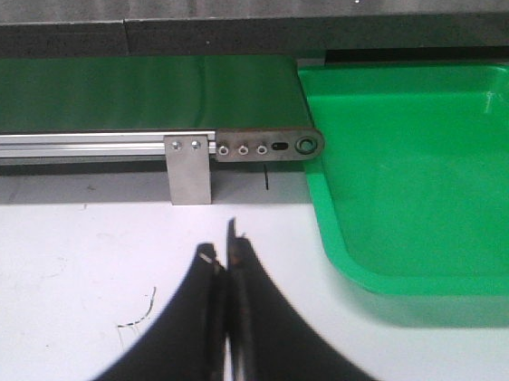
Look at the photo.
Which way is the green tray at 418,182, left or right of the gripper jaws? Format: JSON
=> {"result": "right"}
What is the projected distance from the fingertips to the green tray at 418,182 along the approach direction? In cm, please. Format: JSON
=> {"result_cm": 25.5}
